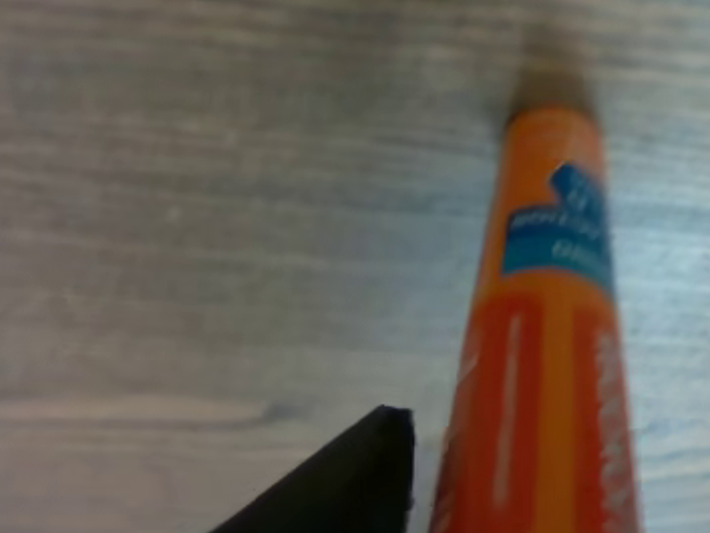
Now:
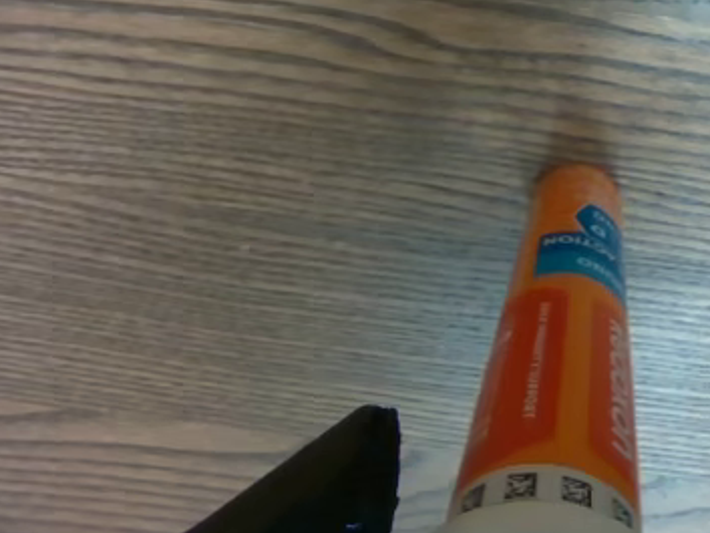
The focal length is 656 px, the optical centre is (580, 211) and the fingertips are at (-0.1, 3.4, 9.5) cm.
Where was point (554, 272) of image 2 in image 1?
[525, 268]
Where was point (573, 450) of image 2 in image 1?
out of view
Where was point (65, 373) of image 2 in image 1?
out of view
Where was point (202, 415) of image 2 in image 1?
[156, 387]
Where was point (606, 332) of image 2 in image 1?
[591, 352]
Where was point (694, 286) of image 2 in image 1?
[687, 234]
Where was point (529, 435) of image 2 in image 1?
out of view
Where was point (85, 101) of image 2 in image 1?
out of view
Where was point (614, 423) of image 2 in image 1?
[606, 492]
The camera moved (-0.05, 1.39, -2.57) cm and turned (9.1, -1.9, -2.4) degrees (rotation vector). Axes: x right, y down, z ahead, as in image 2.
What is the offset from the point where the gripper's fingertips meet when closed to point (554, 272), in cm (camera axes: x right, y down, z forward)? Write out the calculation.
In image 1: (525, 268)
Lens distortion: small
Corrected for the turn = (525, 268) rotated by (-9.1, 1.9, 2.4) degrees = (541, 373)
Shift in y = 373 - 272 = 101 px
Pixels from centre = 373 - 211 = 162 px
Depth = (focal length * move down - pixels from centre * move ahead) / shift = (656 * 1.39 - 162 * (-2.57)) / 101 = (911.84 - (-416.34)) / 101 = 1328.18 / 101 = 13.2 cm
Right of the camera = (x - centre x) * depth / focal length = (554 - 580) * 13.2 / 656 = -0.5 cm
Down from the camera = (y - centre y) * depth / focal length = (272 - 211) * 13.2 / 656 = 1.2 cm
Offset = (right, down, depth) - fingertips = (-0.5, 1.2, 13.2) - (-0.1, 3.4, 9.5) = (-0.4, -2.2, 3.7) cm
Between the fingers? no
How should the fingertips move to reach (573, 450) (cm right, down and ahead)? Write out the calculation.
In image 1: out of view, so can't triangulate
Depth: about 8.8 cm
Right of the camera = (x - centre x) * depth / focal length = (573 - 580) * 8.8 / 656 = -0.1 cm
Down from the camera = (y - centre y) * depth / focal length = (450 - 211) * 8.8 / 656 = 3.2 cm
Offset = (right, down, depth) - fingertips = (-0.1, 3.2, 8.8) - (-0.1, 3.4, 9.5) = (0.0, -0.2, -0.7) cm
Between the fingers? yes
